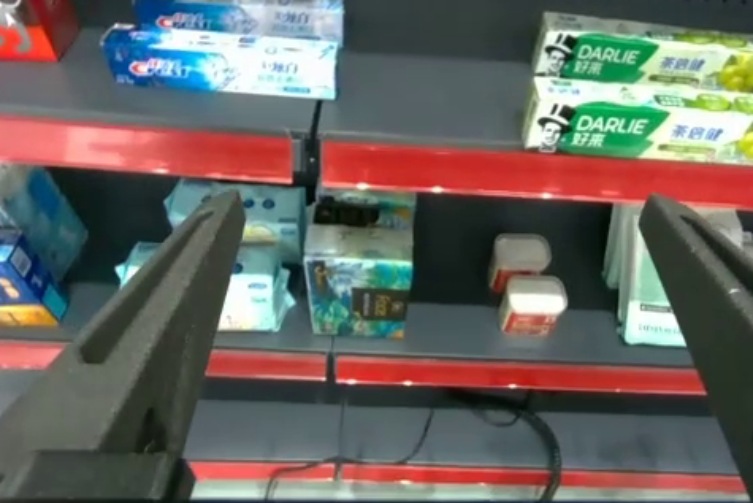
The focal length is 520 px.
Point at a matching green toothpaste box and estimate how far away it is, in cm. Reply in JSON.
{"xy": [609, 119], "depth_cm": 42.5}
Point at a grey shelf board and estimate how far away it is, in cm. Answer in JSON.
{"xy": [67, 89], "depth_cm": 44.4}
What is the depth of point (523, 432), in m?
1.072
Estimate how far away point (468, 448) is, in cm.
103.7
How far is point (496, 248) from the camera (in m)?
0.799
